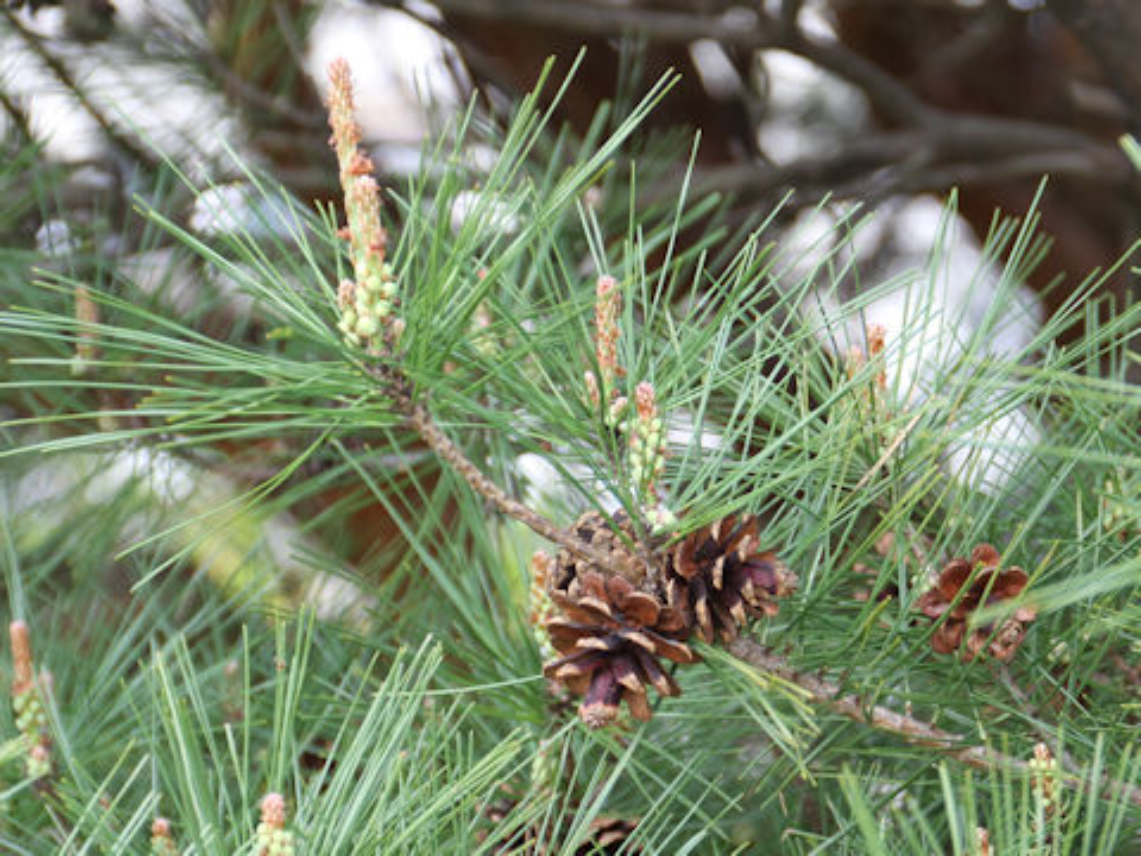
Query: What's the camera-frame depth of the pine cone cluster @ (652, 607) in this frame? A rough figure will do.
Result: 58 centimeters
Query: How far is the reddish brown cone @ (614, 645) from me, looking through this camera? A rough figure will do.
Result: 58 centimeters
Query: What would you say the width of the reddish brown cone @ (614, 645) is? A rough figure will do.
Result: 4 centimeters
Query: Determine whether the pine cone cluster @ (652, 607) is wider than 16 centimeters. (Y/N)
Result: N
